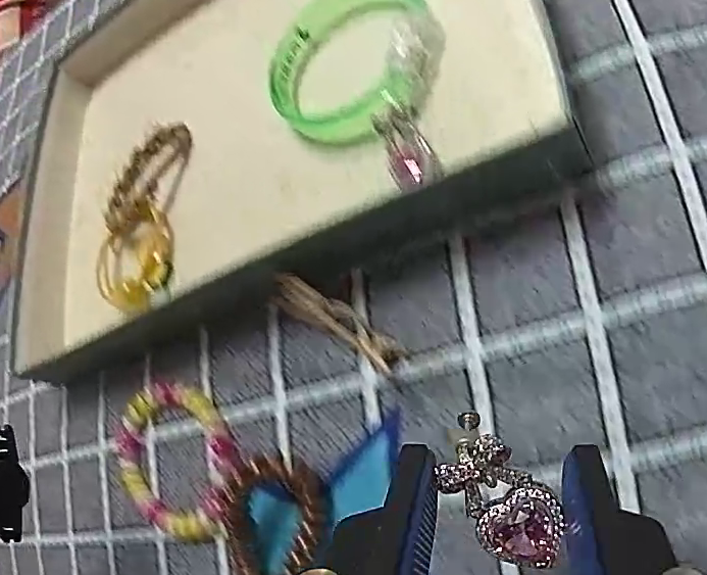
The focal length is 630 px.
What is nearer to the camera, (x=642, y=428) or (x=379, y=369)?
(x=642, y=428)

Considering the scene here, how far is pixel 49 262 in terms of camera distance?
0.332 metres

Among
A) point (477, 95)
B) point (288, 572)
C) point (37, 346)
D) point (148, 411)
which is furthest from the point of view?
point (37, 346)

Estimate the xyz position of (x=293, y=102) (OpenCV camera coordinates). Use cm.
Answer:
(-2.8, -7.8, 26.1)

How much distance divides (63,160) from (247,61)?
148 mm

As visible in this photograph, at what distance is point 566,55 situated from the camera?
203 mm

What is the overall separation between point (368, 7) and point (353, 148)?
0.071 m

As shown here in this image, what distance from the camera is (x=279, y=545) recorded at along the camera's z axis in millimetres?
216

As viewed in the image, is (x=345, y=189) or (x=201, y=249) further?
(x=201, y=249)

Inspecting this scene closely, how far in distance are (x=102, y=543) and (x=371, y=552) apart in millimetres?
240

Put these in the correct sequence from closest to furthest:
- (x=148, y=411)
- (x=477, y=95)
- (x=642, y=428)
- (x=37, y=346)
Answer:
1. (x=642, y=428)
2. (x=477, y=95)
3. (x=148, y=411)
4. (x=37, y=346)

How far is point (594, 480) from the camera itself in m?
0.099

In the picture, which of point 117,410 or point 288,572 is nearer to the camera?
point 288,572

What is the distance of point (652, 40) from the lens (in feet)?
0.612

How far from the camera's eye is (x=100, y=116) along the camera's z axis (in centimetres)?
36.7

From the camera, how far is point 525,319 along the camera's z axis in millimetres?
187

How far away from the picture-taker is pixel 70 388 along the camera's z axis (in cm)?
31.3

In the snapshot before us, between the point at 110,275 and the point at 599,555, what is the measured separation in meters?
0.282

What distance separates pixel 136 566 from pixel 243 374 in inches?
4.30

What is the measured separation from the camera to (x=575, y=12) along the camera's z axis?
20.6 centimetres

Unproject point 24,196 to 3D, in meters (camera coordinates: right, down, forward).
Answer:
(-0.195, -0.053, 0.330)

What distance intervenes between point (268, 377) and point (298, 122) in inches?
4.02

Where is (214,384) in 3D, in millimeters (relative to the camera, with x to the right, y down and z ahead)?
(-58, 39, 252)
